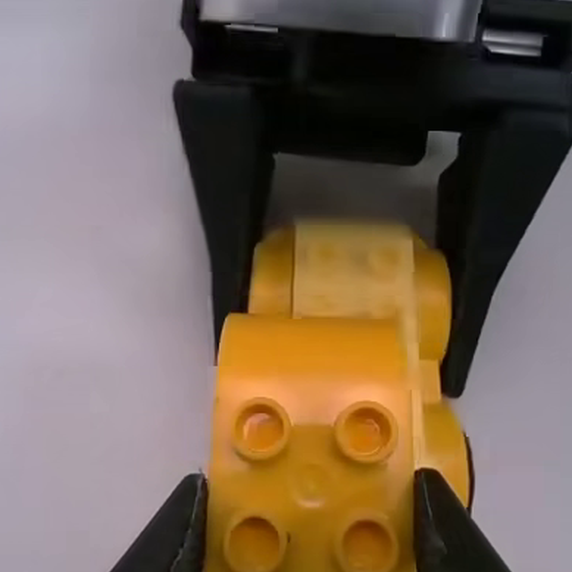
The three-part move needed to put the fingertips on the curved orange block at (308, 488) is 0.2 centimeters to the right, 0.8 centimeters up and 0.4 centimeters back.
